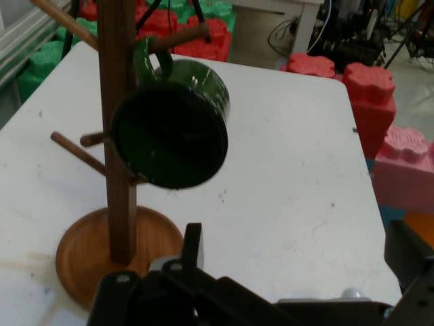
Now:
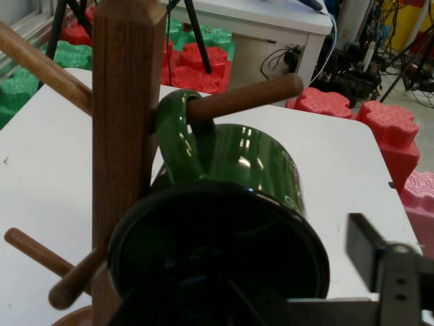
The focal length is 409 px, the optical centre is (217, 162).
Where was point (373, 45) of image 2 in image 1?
[375, 13]
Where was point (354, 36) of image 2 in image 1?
[357, 4]
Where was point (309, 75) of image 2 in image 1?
[306, 43]
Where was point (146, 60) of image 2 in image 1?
[123, 17]
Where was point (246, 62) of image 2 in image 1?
[254, 34]
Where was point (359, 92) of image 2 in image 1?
[362, 60]
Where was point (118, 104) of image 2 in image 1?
[111, 43]
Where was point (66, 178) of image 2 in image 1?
[87, 126]
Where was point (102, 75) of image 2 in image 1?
[102, 26]
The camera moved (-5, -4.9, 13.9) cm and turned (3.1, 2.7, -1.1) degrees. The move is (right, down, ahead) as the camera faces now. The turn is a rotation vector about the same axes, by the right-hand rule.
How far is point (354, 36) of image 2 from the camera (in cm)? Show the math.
In image 1: (357, 4)
Lens distortion: small
Without the rotation = (357, 4) rotated by (-3.1, -2.7, 1.1) degrees = (336, 33)
Shift in x = 336 − 354 = -18 px
Pixels from centre = 336 − 217 = 119 px
Depth = (focal length × move right − pixels from centre × move ahead) / shift = (409 × (-5) − 119 × 13.9) / (-18) = (-2045 − 1654.1) / (-18) = -3699.1 / (-18) = 205.5 cm
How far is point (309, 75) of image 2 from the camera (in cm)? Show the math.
In image 1: (306, 43)
Lens distortion: small
Without the rotation = (306, 43) rotated by (-3.1, -2.7, 1.1) degrees = (287, 69)
Shift in x = 287 − 309 = -22 px
Pixels from centre = 287 − 217 = 70 px
Depth = (focal length × move right − pixels from centre × move ahead) / shift = (409 × (-5) − 70 × 13.9) / (-22) = (-2045 − 973) / (-22) = -3018 / (-22) = 137.2 cm
